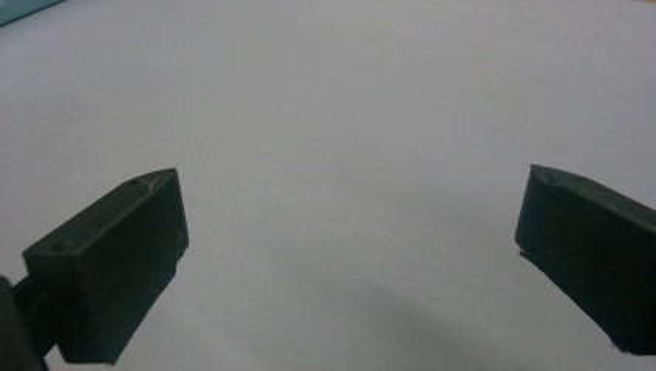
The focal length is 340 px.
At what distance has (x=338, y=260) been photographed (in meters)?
0.149

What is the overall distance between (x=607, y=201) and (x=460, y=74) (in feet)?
0.618

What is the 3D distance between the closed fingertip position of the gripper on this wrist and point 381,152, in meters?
0.085

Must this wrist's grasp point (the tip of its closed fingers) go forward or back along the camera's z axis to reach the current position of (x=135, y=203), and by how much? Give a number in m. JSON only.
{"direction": "back", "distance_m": 0.044}

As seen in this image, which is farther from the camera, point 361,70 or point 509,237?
point 361,70

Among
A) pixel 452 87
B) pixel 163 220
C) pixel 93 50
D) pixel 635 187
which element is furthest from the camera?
pixel 93 50

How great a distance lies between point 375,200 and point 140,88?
0.668ft

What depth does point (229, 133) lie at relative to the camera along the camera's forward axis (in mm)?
213

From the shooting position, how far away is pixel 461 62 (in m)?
0.243

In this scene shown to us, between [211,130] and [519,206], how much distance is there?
181 mm

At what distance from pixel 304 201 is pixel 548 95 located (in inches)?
6.63

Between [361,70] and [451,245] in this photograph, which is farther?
[361,70]

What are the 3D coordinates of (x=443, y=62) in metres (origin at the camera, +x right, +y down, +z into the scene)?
(0.085, -0.090, 0.246)

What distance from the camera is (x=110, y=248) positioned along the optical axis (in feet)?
0.197

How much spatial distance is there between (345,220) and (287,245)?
1.19 inches

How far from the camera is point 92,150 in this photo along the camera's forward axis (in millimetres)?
213

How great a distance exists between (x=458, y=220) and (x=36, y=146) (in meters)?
0.265

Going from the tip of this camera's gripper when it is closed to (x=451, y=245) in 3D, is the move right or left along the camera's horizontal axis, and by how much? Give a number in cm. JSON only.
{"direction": "right", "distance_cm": 4.6}

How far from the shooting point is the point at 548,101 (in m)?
0.205

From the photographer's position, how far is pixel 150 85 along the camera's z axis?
256mm

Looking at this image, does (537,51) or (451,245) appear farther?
(537,51)

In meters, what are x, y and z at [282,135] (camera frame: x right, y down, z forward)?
(-0.028, -0.031, 0.208)

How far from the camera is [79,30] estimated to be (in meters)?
0.339

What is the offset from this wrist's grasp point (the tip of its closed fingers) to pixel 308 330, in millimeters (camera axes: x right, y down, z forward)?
(-16, 50, 18)

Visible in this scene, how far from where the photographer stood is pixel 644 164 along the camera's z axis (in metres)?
0.166

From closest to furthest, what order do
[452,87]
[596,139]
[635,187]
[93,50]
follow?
[635,187] < [596,139] < [452,87] < [93,50]

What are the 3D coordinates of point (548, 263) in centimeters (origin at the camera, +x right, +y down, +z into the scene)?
(5.3, 1.9, 8.0)
